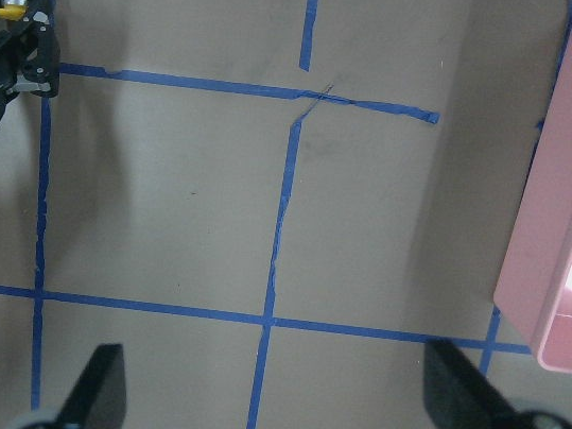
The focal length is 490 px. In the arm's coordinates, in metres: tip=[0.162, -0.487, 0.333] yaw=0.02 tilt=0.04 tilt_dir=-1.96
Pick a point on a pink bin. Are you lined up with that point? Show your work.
Pink bin: pixel (533, 295)
Going straight down, the gripper lands at: (254, 187)
Offset right in the picture ~ 0.241 m
Offset up in the picture ~ -0.090 m
Picture right, in the arm's axes = (cos(yaw), sin(yaw)) = (cos(0.02), sin(0.02)) = (1.000, 0.020)
Picture up, in the arm's axes = (-sin(yaw), cos(yaw)) = (-0.020, 1.000)
Move = offset right * picture right + offset up * picture up = 0.241 * (1.000, 0.020) + (-0.090) * (-0.020, 1.000) = (0.243, -0.085) m
Goal = tip + move = (0.162, -0.487) + (0.243, -0.085) = (0.405, -0.572) m
Length of the move = sqrt(0.243**2 + (-0.085)**2) = 0.257 m
Lined up (within 0.02 m)? 0.257 >= 0.02, so no
